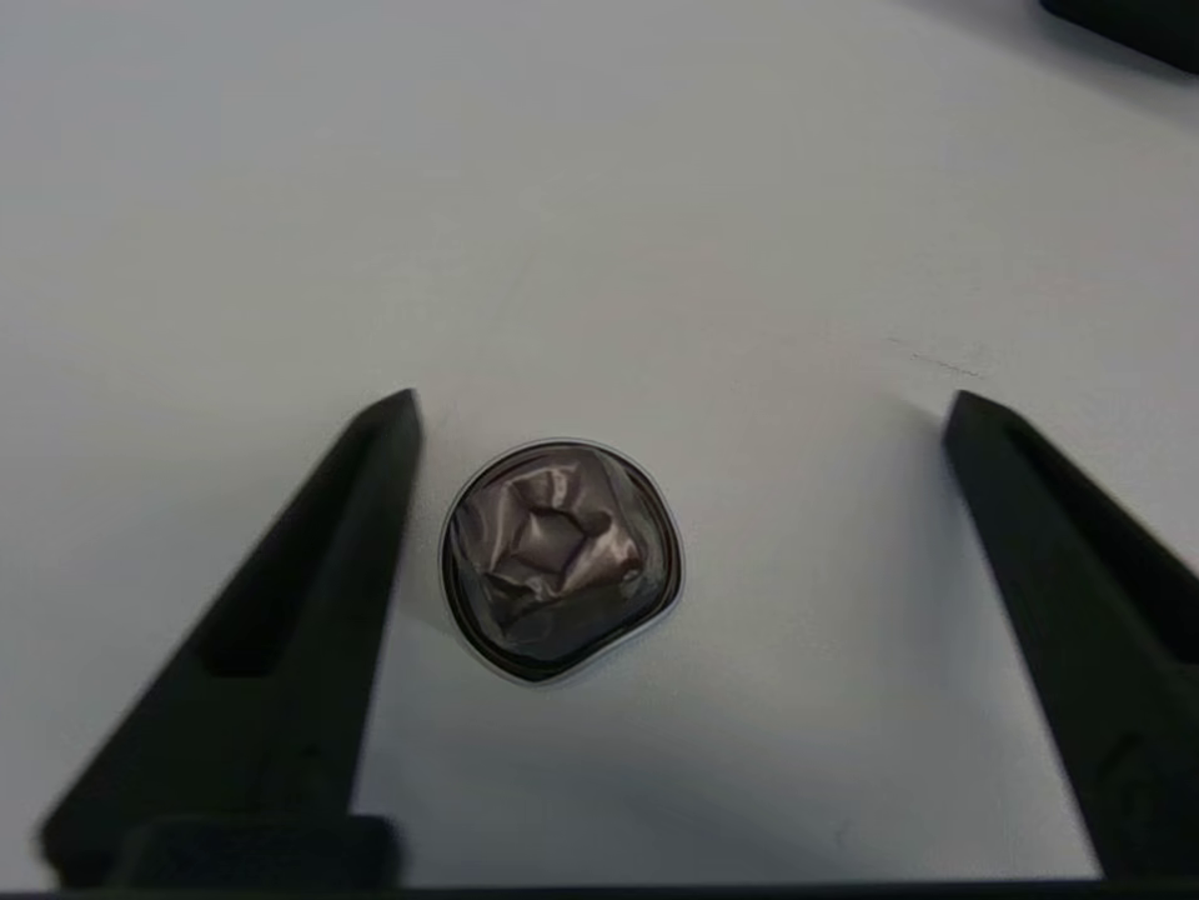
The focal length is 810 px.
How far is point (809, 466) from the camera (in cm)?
12.8
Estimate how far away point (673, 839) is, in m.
0.113
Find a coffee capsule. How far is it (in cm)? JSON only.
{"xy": [560, 560], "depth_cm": 9.5}
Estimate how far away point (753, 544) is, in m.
0.125
